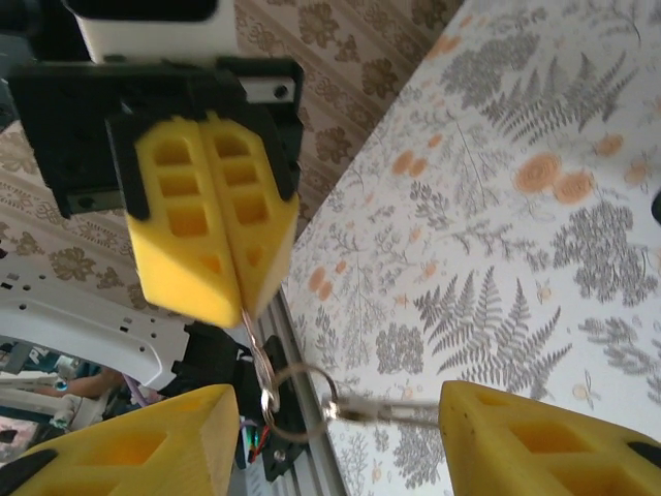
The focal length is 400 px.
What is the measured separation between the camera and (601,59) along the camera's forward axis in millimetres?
351

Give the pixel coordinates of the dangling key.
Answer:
(398,416)

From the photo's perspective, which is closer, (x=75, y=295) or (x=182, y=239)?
(x=182, y=239)

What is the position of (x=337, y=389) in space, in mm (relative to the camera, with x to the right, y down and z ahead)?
(4, 153, 435)

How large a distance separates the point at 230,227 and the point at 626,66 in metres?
0.370

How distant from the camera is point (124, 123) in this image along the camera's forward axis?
0.120 meters

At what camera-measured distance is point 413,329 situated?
1.265 feet

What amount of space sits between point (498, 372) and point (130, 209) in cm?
27.6

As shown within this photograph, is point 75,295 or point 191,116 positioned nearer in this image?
point 191,116

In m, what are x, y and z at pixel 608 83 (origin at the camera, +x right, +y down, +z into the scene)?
(0.231, -0.138, 0.334)

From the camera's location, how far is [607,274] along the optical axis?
265 mm

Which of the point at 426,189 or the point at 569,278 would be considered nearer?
the point at 569,278

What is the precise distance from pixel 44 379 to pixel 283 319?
955 mm

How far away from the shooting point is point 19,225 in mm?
646

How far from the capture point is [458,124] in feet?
1.581

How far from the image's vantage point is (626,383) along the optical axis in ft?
0.751

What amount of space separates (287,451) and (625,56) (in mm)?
494

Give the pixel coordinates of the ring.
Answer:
(305,397)

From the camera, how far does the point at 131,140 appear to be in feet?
0.388
